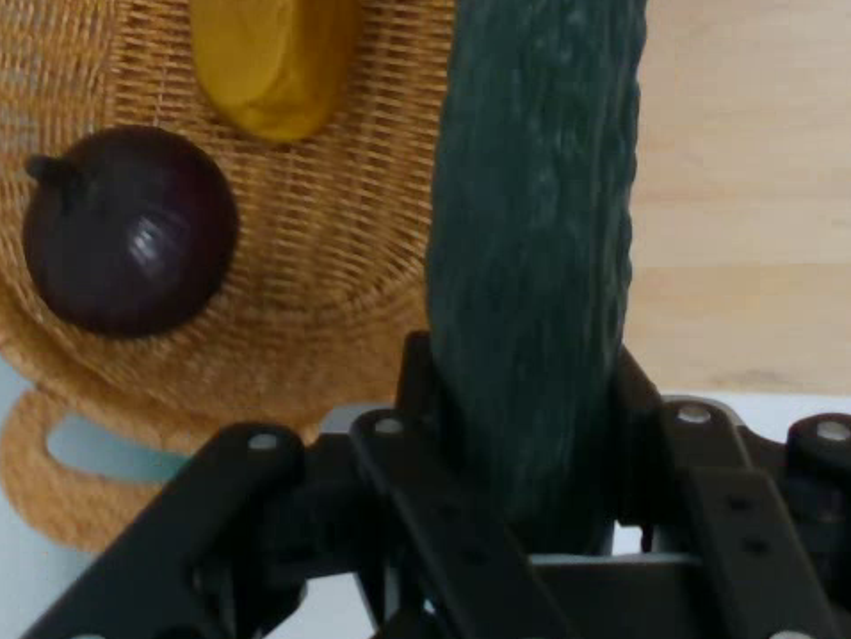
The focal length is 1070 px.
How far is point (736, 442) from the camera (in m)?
0.141
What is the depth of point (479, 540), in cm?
11.3
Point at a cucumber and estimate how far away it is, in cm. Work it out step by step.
Position in the image: (547, 161)
Endpoints: (433, 179), (629, 197)
Span in the image = √((629 − 433)² + (197 − 179)²) = 197 px
Physical span ≈ 2.9 cm
Distance from the camera = focal length × physical span ÷ span in the image = 1070 × 2.9 ÷ 197 = 15.8 cm
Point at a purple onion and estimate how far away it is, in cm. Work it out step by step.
Position in the image: (129, 232)
Endpoints: (130, 125), (130, 339)
Span in the image = 339 − 125 = 214 px
Physical span ≈ 7.9 cm
Distance from the camera = focal length × physical span ÷ span in the image = 1070 × 7.9 ÷ 214 = 39.5 cm
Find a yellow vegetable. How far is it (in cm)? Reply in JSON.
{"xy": [278, 16], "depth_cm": 37.7}
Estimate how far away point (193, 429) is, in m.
0.381
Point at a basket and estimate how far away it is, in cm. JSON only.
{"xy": [11, 54], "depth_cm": 43.9}
